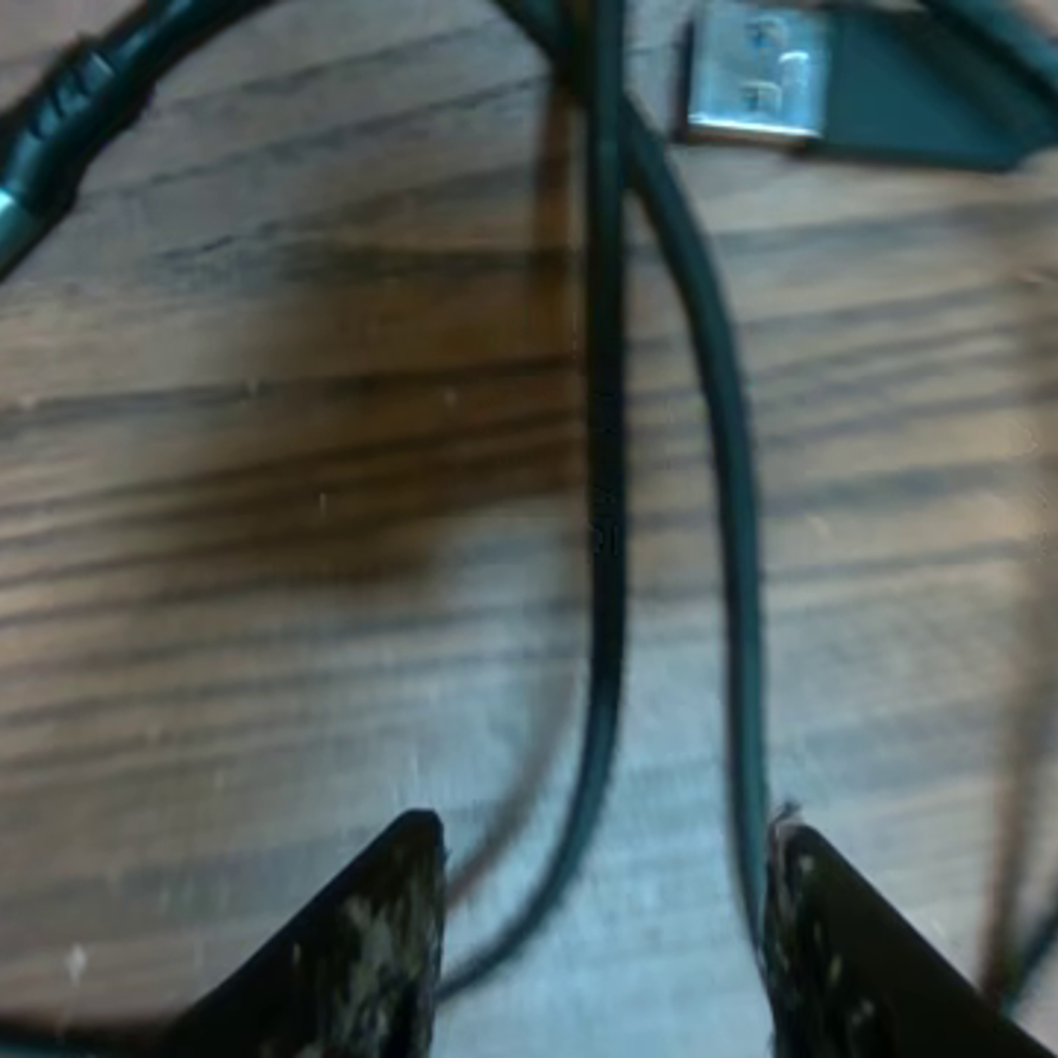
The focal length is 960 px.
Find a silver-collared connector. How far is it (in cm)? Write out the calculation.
Location: (756, 45)
Endpoints: (692, 67), (827, 76)
Span in pixels = √((827 − 692)² + (76 − 67)²) = 135 px
True span ≈ 1.4 cm
Distance = focal length × true span / span in pixels = 960 × 1.4 / 135 = 10.0 cm
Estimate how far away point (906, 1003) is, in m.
0.06
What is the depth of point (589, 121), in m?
0.10
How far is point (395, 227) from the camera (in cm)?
10.3
